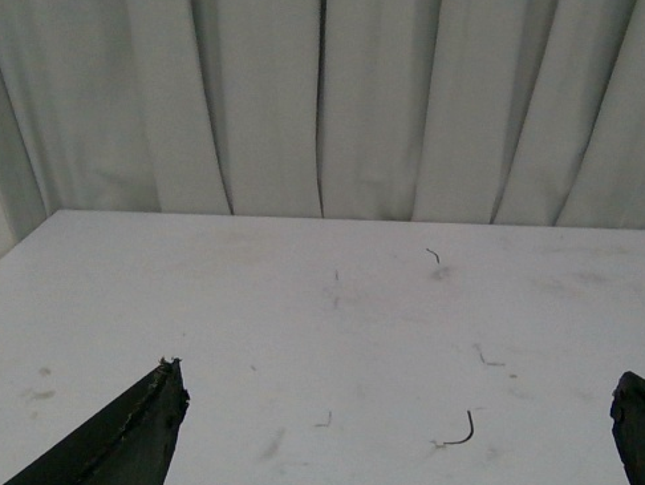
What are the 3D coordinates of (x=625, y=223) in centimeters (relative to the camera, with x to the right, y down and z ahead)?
(40.5, -2.5, 68.7)

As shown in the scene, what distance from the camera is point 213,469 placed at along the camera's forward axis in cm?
37.9

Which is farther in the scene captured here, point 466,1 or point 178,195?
point 178,195

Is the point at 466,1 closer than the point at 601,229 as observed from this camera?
Yes

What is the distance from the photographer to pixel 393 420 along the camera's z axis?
418 millimetres

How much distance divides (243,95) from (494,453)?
45.7cm

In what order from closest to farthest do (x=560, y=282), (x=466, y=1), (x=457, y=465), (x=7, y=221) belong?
1. (x=457, y=465)
2. (x=466, y=1)
3. (x=560, y=282)
4. (x=7, y=221)

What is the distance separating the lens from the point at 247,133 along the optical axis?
2.127ft

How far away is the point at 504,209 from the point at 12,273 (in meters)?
0.603

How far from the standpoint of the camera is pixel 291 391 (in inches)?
17.59

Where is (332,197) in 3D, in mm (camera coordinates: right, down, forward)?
(14, -59, 700)

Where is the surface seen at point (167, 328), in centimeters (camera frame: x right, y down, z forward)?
(-15.1, 8.5, 52.3)

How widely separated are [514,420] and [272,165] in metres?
0.413

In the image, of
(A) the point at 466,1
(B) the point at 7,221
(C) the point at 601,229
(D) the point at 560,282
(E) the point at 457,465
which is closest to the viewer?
(E) the point at 457,465

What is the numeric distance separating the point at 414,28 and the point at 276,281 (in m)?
0.313

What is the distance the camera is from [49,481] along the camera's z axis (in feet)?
0.226

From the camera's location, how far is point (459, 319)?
533 mm

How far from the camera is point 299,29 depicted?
570 millimetres

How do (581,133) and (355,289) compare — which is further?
(581,133)

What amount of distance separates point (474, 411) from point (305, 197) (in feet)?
1.207

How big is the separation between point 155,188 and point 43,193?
14.5 centimetres

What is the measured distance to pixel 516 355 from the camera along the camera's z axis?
19.07 inches

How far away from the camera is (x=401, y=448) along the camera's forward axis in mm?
394
